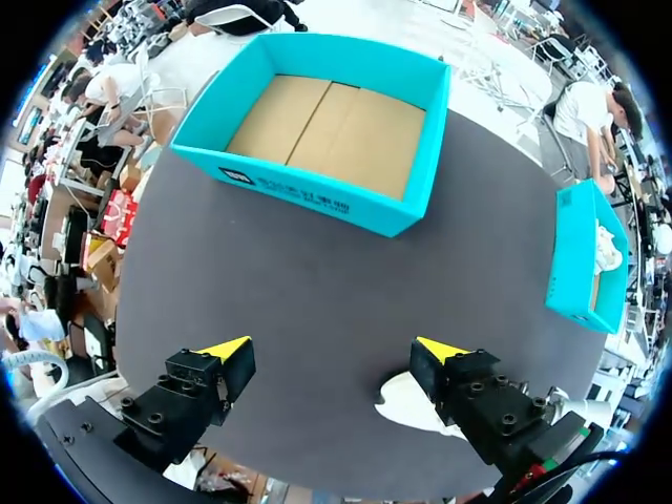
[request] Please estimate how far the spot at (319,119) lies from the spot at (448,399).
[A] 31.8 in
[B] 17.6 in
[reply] B
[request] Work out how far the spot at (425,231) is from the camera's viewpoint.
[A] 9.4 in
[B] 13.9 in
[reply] B
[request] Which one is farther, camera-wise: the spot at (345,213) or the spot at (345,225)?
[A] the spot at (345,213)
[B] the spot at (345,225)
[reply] B
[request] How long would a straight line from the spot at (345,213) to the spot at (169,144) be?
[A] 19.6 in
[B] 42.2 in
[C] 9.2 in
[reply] A
